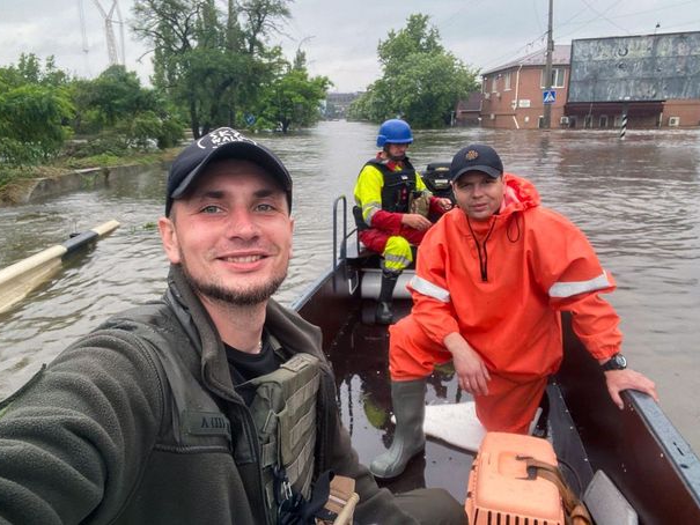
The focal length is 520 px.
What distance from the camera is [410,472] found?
106 inches

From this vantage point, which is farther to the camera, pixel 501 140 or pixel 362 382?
pixel 501 140

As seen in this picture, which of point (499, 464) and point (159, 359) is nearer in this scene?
point (159, 359)

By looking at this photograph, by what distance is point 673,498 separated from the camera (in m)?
1.67

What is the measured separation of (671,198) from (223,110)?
3021cm

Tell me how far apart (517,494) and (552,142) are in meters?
29.9

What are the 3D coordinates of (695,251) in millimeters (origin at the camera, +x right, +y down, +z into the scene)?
(5613, -179, 8456)

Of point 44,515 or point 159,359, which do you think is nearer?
point 44,515

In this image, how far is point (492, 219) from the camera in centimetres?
241

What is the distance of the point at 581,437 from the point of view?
2.75 m

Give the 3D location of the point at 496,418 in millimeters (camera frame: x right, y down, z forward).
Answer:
(763, 809, 2697)

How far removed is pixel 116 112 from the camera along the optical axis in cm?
2594

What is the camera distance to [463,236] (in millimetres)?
2525

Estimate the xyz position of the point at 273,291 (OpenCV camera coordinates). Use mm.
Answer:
(-196, 76, 1326)

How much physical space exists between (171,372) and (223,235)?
40cm

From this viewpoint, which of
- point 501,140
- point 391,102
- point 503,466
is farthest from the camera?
point 391,102

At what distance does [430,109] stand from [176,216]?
57894 millimetres

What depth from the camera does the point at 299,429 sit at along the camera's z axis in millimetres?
1304

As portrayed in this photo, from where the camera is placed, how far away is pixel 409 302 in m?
4.96

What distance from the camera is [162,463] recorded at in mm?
942

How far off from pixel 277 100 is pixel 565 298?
205 feet

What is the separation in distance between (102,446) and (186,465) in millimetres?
190

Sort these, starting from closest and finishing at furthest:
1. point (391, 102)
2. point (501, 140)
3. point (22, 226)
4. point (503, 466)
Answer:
point (503, 466) → point (22, 226) → point (501, 140) → point (391, 102)
